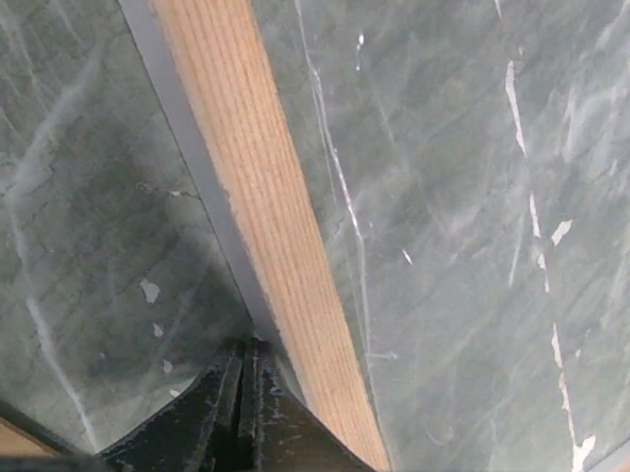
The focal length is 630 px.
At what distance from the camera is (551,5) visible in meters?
0.157

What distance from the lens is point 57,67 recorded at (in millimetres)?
105

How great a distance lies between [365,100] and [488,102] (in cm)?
3.7

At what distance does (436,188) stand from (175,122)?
0.075m

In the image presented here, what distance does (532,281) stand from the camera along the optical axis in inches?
7.86

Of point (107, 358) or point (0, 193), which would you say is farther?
point (107, 358)

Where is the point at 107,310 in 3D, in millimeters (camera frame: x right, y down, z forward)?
(-44, 16, 128)

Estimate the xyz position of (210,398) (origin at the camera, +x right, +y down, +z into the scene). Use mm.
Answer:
(-17, 26, 99)

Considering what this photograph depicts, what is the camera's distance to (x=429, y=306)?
0.179 metres

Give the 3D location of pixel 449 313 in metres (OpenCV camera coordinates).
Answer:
(0.039, 0.023, 0.186)

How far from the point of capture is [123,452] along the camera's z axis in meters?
0.078

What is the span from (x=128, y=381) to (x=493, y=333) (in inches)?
4.60

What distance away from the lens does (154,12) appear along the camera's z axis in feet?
0.325

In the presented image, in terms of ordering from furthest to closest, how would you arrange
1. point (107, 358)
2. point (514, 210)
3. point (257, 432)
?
point (514, 210) > point (107, 358) > point (257, 432)

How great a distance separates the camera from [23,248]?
11.4 cm

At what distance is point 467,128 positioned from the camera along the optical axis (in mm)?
159

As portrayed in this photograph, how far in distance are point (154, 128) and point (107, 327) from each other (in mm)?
44

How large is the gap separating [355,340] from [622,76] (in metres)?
0.104

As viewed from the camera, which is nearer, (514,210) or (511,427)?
(514,210)

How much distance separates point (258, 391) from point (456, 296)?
0.095 meters

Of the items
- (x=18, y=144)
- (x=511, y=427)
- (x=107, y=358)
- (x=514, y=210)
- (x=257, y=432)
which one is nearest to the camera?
(x=257, y=432)

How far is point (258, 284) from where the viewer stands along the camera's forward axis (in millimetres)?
133

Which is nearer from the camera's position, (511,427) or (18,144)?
(18,144)
